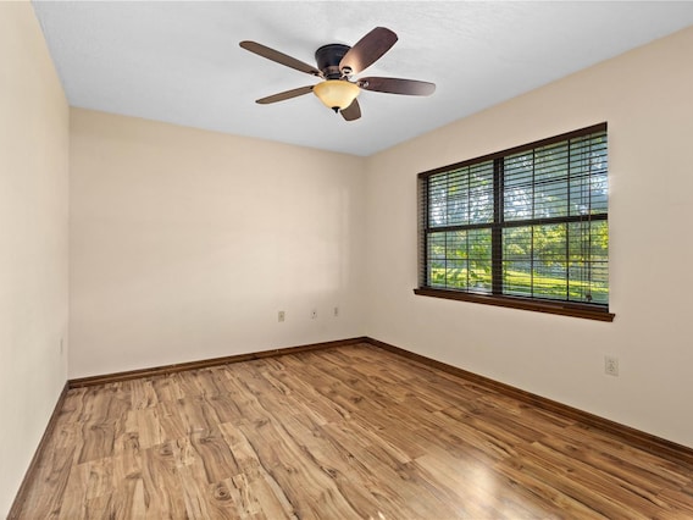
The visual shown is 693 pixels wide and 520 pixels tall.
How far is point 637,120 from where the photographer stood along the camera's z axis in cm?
231

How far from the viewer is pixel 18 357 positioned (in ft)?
5.94

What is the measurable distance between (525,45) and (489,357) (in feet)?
7.83

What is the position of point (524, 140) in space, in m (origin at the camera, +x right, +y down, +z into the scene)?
(1.44, -0.96, 3.01)

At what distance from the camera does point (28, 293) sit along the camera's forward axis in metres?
1.98

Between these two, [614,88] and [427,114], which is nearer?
[614,88]

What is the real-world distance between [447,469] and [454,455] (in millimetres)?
152

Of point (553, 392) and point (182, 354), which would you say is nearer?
point (553, 392)

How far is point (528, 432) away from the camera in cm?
240

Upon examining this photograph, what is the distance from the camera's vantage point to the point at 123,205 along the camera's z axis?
3.56m

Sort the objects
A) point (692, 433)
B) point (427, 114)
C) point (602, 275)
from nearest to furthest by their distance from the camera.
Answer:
point (692, 433) → point (602, 275) → point (427, 114)

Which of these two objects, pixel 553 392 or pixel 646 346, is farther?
pixel 553 392

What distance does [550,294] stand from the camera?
288cm

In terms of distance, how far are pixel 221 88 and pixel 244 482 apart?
2692mm

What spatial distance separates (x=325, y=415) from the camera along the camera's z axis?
107 inches

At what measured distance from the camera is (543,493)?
179cm

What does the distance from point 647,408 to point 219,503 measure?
8.19 feet

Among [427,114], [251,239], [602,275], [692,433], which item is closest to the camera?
[692,433]

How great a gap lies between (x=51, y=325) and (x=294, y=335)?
233 cm

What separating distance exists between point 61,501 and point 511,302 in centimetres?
311

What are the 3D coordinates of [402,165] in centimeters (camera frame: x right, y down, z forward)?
(65, -110, 436)

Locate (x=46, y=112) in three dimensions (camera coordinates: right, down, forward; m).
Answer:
(-1.87, -0.92, 2.42)

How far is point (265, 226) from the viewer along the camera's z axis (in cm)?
426
